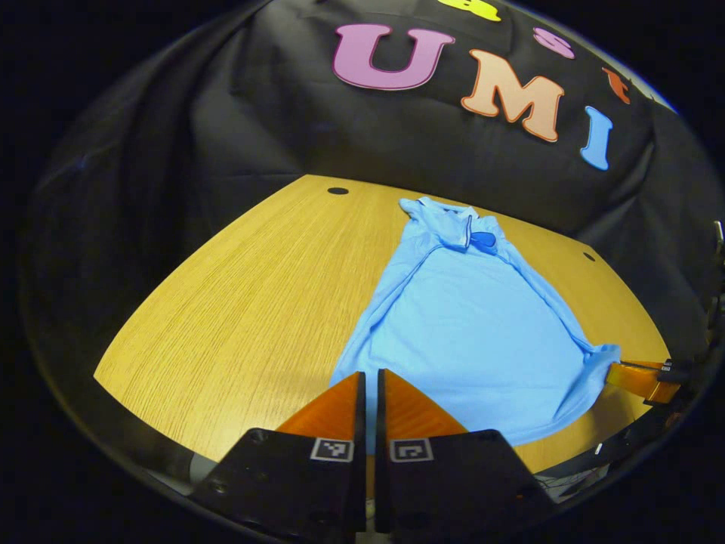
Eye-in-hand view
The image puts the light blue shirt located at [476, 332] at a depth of 24 cm.
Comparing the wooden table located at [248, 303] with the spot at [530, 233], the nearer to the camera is the wooden table located at [248, 303].
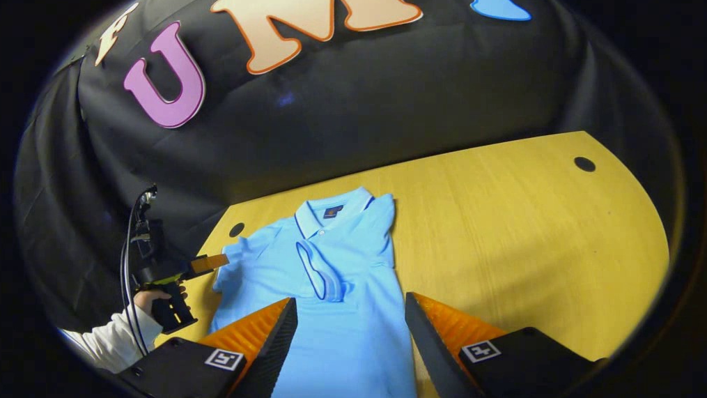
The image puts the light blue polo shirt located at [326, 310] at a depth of 26 cm.
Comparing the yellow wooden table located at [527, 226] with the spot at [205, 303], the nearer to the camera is the yellow wooden table located at [527, 226].
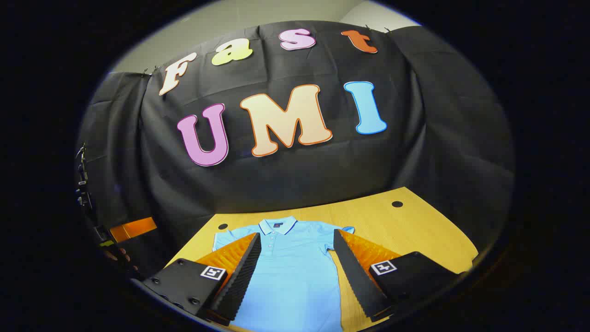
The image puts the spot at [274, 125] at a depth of 60 cm.
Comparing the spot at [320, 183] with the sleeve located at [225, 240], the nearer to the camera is the sleeve located at [225, 240].
